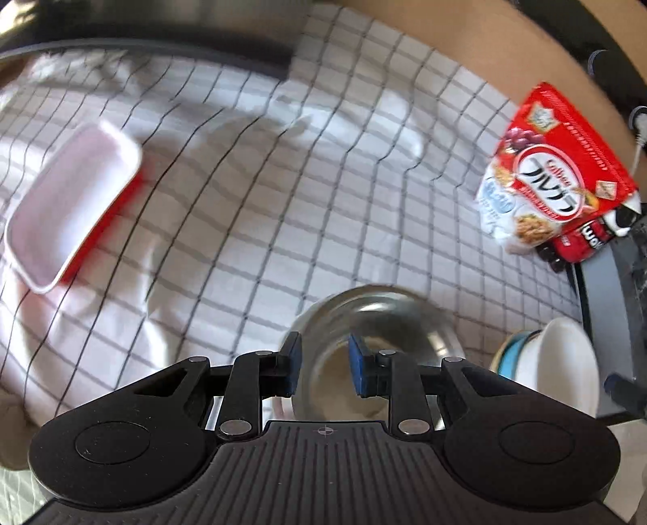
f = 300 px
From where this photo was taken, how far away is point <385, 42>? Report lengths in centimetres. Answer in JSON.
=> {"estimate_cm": 34.1}
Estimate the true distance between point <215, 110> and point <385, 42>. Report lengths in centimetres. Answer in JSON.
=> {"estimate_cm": 25.9}
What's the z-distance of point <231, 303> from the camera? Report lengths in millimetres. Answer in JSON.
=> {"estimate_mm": 275}
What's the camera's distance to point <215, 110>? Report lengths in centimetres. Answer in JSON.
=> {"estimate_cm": 32.8}
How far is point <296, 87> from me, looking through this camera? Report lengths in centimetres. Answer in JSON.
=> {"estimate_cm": 37.6}
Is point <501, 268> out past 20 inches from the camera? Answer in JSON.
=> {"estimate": false}
